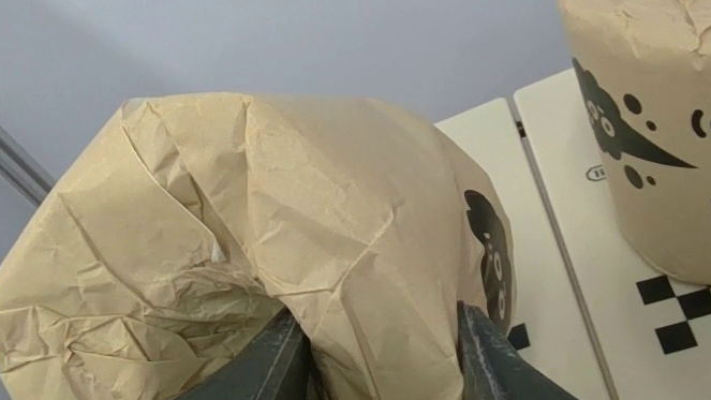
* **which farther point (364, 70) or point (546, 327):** point (364, 70)
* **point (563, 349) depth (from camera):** 27.4 cm
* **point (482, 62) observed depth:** 55.9 cm
